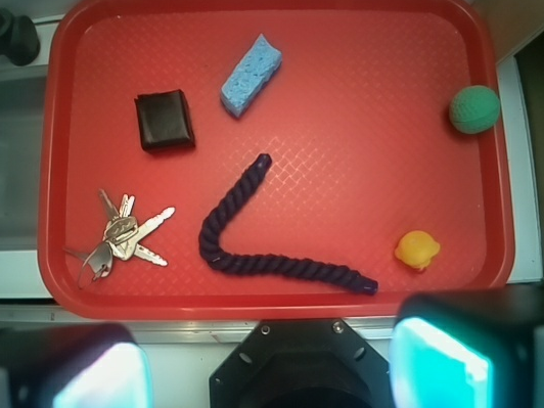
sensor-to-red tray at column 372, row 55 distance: 31.8 cm
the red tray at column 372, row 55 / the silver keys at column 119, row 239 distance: 28.5 cm
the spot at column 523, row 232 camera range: 30.1 cm
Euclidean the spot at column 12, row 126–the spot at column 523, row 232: 49.9 cm
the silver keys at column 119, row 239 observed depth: 28.8 cm
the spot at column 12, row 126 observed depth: 31.6 cm
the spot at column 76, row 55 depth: 31.9 cm
